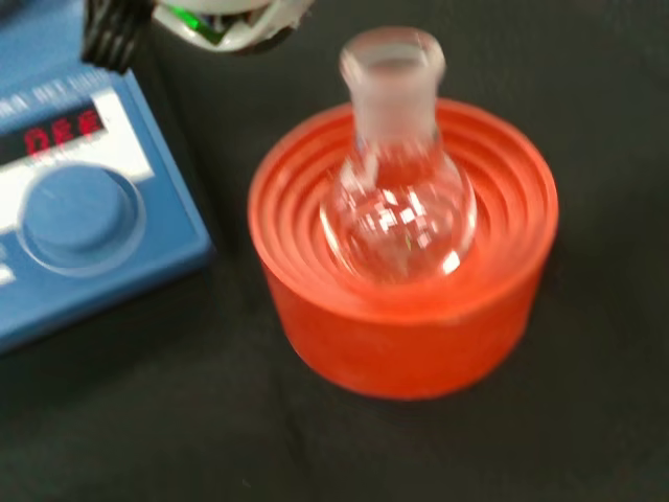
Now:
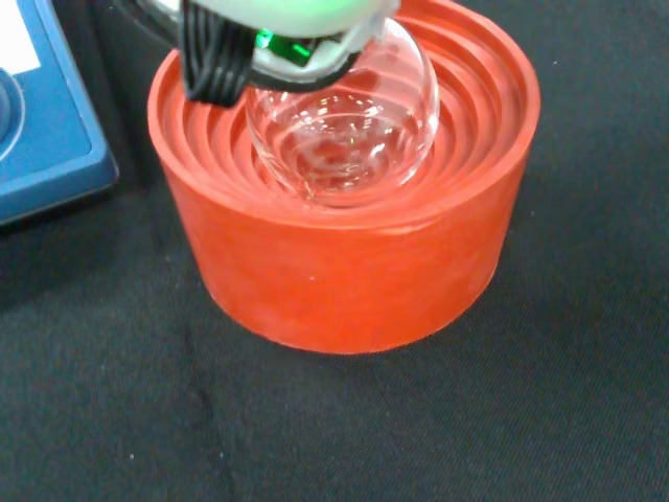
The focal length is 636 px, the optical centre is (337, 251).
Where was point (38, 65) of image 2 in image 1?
[152, 174]
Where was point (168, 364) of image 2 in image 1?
[267, 408]
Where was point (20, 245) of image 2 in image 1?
[142, 310]
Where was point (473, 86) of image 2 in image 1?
[502, 183]
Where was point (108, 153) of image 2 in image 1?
[208, 239]
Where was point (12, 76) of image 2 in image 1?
[132, 184]
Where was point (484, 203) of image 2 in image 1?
[510, 293]
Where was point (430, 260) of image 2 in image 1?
[469, 335]
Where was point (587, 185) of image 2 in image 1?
[602, 243]
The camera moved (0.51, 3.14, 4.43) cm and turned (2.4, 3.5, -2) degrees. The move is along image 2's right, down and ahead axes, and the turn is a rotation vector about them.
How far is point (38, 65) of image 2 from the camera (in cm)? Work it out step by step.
Same point in image 1: (152, 174)
Lens distortion: small
Without the rotation = (152, 174) rotated by (-2.4, -3.5, 2) degrees = (112, 192)
Shift in y = 192 - 65 = 127 px
Pixels from centre = 192 - 251 = -59 px
Depth = (focal length * move down - pixels from centre * move ahead) / shift = (636 * 3.14 - (-59) * 4.43) / 127 = (1997.04 - (-261.37)) / 127 = 2258.41 / 127 = 17.8 cm
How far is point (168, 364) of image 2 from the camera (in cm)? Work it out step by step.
Same point in image 1: (267, 408)
Lens distortion: small
Without the rotation = (267, 408) rotated by (-2.4, -3.5, 2) degrees = (220, 435)
Shift in y = 435 - 364 = 71 px
Pixels from centre = 435 - 251 = 184 px
Depth = (focal length * move down - pixels from centre * move ahead) / shift = (636 * 3.14 - 184 * 4.43) / 71 = (1997.04 - 815.12) / 71 = 1181.92 / 71 = 16.6 cm
